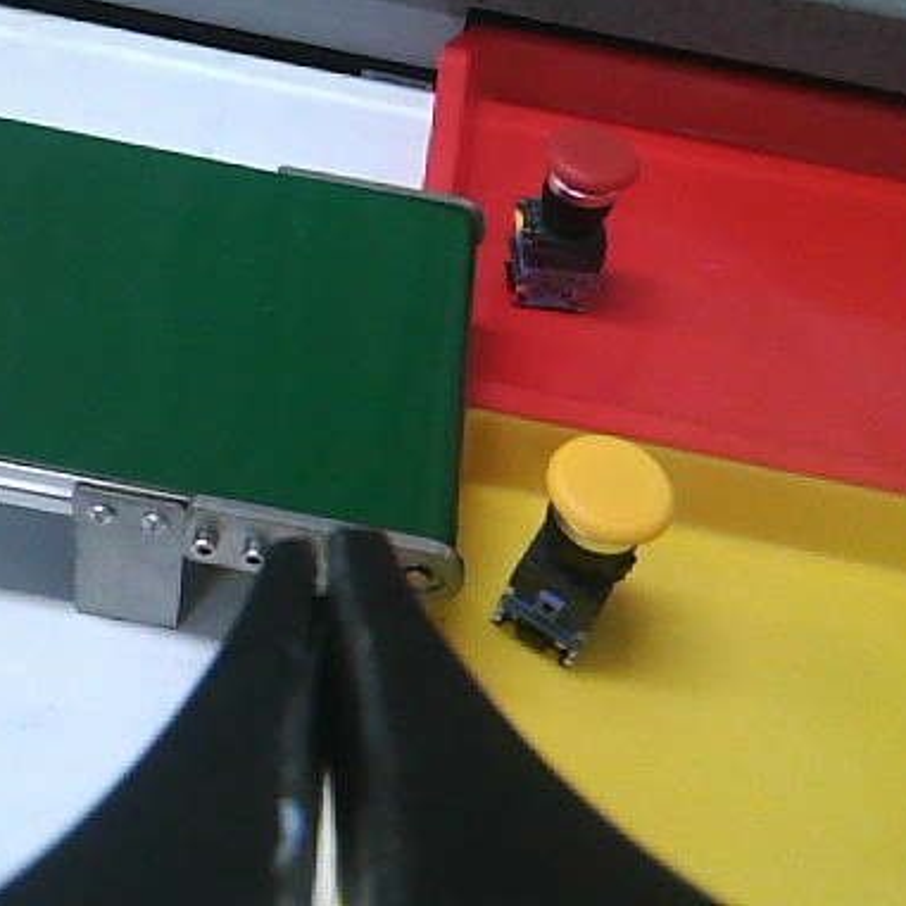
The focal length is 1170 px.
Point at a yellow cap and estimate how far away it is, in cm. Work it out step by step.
Location: (607, 488)
Edges: (550, 493), (671, 493)
Size in the image = 671 - 550 = 121 px
True size ≈ 3.6 cm
Distance from the camera = focal length · true size / size in the image = 1170 · 3.6 / 121 = 34.8 cm
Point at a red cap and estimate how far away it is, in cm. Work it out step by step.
Location: (593, 162)
Edges: (550, 165), (638, 165)
Size in the image = 638 - 550 = 88 px
True size ≈ 3.5 cm
Distance from the camera = focal length · true size / size in the image = 1170 · 3.5 / 88 = 46.5 cm
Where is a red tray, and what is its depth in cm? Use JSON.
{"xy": [845, 298], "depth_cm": 53.4}
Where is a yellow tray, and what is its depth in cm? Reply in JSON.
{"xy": [823, 697], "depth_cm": 39.1}
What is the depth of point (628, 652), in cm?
39.4
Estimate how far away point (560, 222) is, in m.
0.47
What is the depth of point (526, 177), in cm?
56.7
